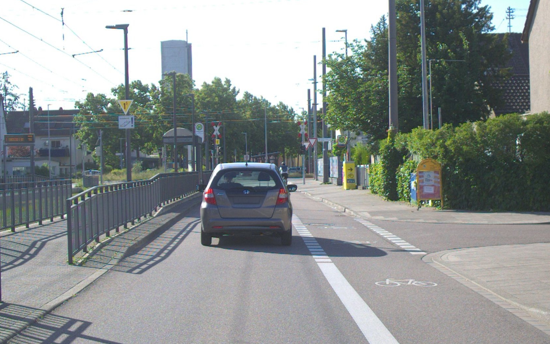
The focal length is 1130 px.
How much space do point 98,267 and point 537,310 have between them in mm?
7234

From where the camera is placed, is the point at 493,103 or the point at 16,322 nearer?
the point at 16,322

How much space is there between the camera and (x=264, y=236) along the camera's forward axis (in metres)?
20.3

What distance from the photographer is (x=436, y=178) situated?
32.4 m

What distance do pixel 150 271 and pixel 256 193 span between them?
412cm

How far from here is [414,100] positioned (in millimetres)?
47388

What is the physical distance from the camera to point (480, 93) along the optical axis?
49.0 m

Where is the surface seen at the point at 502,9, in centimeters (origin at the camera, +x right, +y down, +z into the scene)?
(990, -701, 4892)

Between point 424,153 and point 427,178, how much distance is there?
574cm

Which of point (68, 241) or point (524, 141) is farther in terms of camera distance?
point (524, 141)

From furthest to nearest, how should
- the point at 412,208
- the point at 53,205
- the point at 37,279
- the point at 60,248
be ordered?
the point at 412,208, the point at 53,205, the point at 60,248, the point at 37,279

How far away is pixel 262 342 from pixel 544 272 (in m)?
6.50

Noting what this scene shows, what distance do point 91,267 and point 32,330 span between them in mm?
6325

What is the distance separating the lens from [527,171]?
101ft

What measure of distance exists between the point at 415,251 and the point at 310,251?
1.83 metres

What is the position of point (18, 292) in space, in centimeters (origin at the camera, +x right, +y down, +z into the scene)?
(-302, 141, 1322)

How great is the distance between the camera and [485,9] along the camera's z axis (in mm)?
49841

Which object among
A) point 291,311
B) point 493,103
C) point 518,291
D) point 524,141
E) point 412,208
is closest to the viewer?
point 291,311

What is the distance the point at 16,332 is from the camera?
9.97 m

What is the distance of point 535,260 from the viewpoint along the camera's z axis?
1679 centimetres

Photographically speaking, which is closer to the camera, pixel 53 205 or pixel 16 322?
pixel 16 322

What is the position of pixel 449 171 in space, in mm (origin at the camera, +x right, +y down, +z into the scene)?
(5018, -17, 32479)

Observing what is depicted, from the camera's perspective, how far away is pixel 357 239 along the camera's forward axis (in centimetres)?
2248
